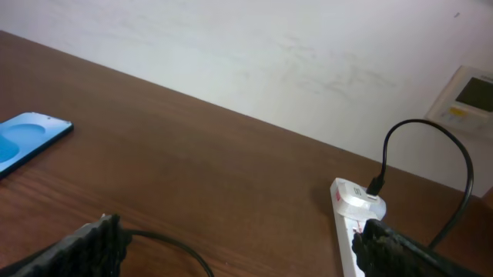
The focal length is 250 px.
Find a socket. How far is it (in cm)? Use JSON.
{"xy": [350, 223], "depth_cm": 34.8}
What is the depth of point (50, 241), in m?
0.24
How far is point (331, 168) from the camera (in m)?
0.53
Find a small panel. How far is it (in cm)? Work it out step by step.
Location: (470, 91)
Edge pixels: (458, 129), (477, 69)
Apparent size = sqrt((477 - 458)**2 + (129 - 69)**2) = 63 px
Real size ~ 12.9 cm
Distance from the camera = focal length * real size / apparent size = 250 * 12.9 / 63 = 51.2 cm
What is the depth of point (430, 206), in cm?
51.2
